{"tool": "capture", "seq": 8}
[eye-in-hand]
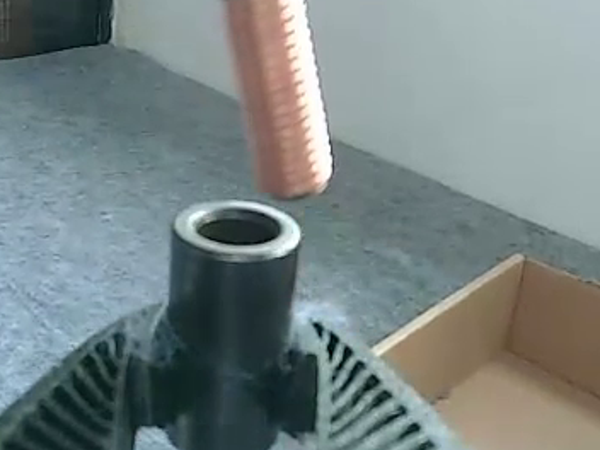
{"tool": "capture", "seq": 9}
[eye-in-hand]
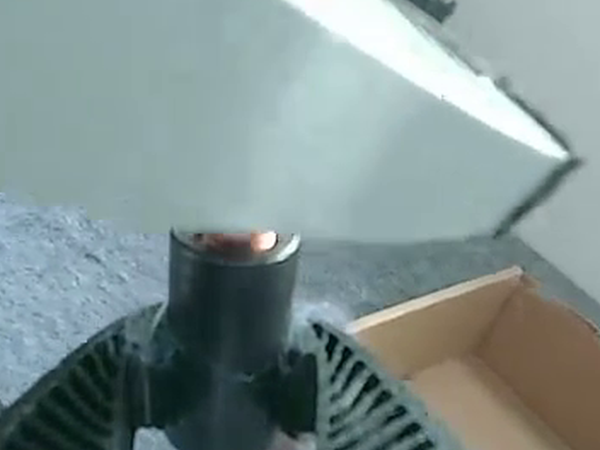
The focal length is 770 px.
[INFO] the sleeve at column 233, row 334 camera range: 4.2 in
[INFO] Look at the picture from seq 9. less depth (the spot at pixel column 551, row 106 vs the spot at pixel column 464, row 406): the spot at pixel column 464, row 406
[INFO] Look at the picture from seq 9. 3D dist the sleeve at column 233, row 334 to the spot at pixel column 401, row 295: 11.7 in
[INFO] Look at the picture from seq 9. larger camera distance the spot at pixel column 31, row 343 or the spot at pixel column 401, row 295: the spot at pixel column 401, row 295
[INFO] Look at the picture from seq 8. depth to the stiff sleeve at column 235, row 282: 4.0 in
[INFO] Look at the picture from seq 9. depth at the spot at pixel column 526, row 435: 13.6 in
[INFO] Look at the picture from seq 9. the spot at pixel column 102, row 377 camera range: 4.1 in
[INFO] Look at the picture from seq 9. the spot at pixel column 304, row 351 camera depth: 4.5 in
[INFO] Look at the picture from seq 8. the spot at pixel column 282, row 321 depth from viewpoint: 4.3 in
